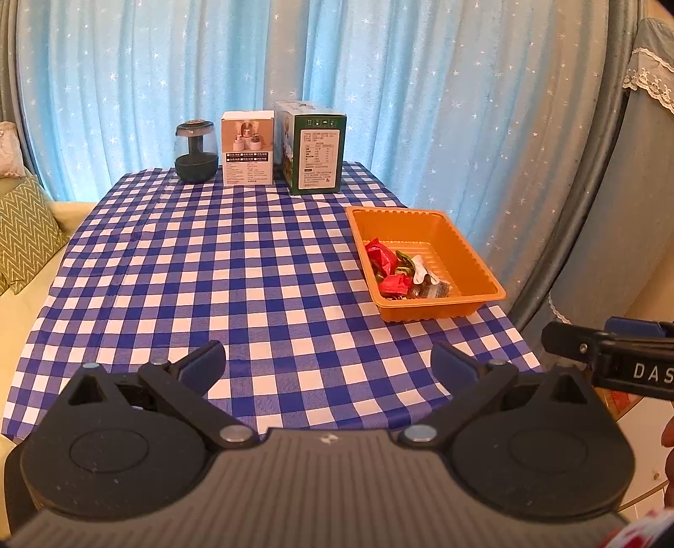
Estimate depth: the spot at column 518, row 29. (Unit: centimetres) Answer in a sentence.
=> The spot at column 518, row 29 sits about 71 centimeters away.
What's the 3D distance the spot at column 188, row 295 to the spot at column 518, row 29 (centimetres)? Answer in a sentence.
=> It comes to 127 centimeters.
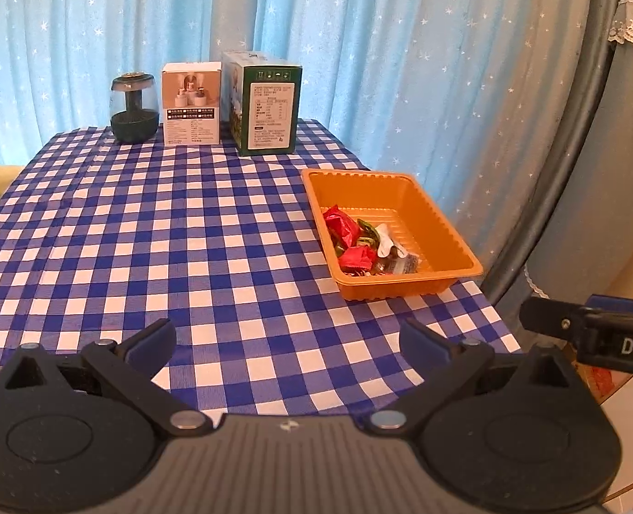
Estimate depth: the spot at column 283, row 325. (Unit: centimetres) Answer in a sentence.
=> The spot at column 283, row 325 sits about 41 centimeters away.
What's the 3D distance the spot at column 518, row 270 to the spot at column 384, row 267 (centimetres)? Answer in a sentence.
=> It comes to 117 centimeters.
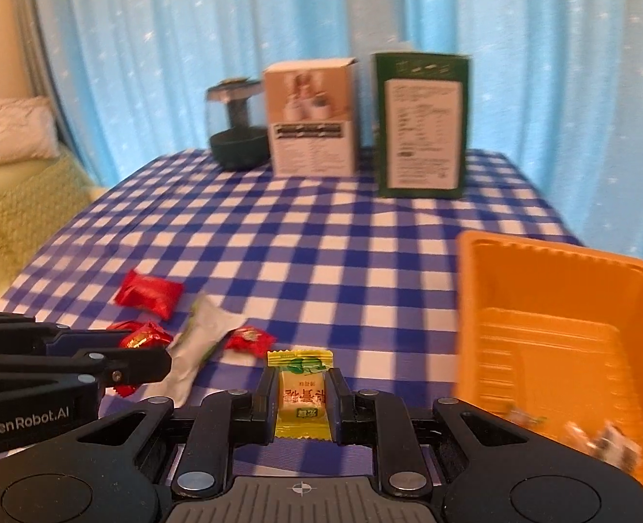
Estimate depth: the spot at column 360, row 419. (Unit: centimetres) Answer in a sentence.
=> The spot at column 360, row 419 sits about 9 centimeters away.
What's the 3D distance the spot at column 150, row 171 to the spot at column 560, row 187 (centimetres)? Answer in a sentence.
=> It comes to 93 centimeters.
